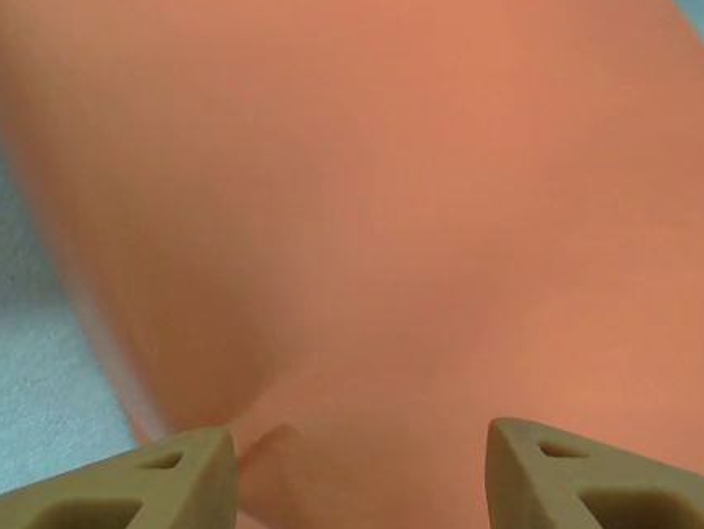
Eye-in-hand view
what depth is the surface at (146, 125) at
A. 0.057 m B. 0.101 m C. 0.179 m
B
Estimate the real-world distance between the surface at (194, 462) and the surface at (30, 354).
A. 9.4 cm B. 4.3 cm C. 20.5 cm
A
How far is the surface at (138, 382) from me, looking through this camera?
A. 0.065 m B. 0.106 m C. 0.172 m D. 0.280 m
B
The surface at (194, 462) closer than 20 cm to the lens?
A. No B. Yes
B
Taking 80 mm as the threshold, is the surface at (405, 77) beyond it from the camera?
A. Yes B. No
A
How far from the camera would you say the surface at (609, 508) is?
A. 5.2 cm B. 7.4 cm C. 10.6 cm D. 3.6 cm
B
